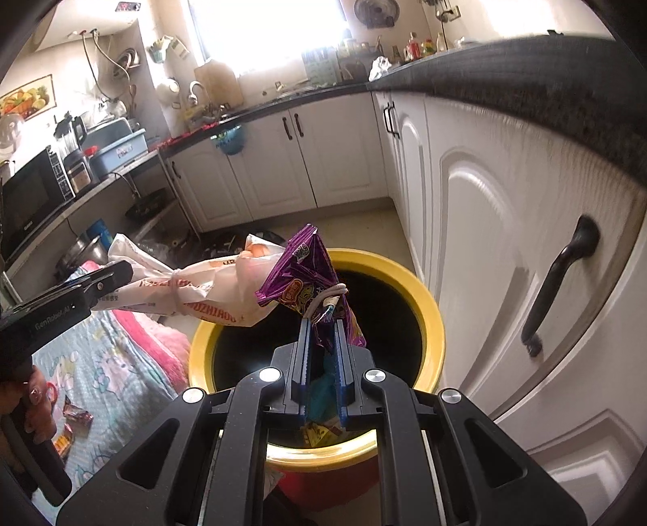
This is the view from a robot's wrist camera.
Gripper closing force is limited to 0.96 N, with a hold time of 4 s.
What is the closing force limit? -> 0.96 N
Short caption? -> Grippers handling wrappers over a kitchen bin
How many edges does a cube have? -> A cube has twelve edges.
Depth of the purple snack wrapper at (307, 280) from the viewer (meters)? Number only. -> 0.137
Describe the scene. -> A black gripper holds a crumpled purple wrapper above a round bin with a yellow rim in a kitchen. A second black gripper, held by a hand on the left, reaches in with a whitish plastic bag. White cabinets with dark handles and a dark countertop surround the area, and a bright window is at the back.
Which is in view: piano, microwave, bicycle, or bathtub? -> Microwave
